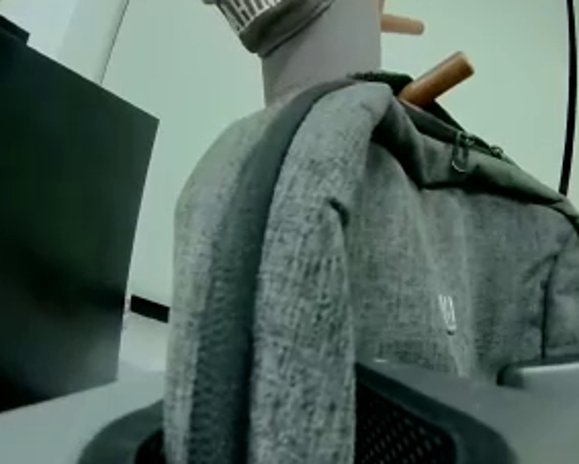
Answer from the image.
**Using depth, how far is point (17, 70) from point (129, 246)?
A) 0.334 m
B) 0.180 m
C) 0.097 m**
A

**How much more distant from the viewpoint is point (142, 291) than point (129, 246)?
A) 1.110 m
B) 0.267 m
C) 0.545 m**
C

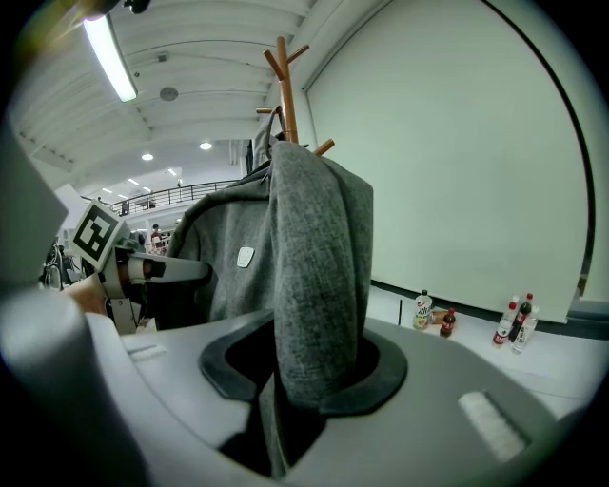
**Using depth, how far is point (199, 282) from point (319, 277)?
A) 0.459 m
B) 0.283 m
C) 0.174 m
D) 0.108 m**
C

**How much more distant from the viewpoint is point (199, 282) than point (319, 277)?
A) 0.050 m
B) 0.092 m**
B

